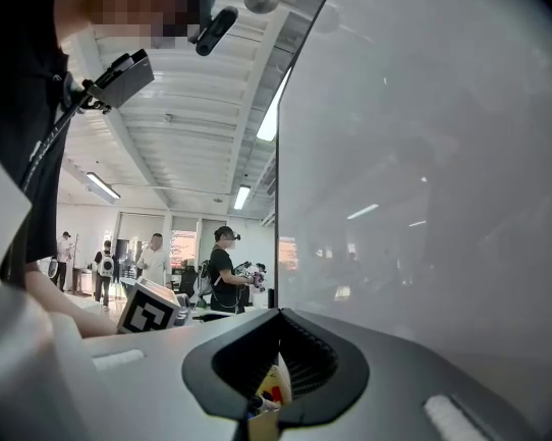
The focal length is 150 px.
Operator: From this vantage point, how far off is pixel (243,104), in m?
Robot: 1.28
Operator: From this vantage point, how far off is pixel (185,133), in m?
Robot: 1.71
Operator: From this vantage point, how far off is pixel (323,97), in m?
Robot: 0.19
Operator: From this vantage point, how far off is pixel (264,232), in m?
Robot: 3.68
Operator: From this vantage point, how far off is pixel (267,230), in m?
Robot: 3.70
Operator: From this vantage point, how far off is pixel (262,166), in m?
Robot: 2.40
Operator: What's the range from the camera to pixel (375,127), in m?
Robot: 0.11
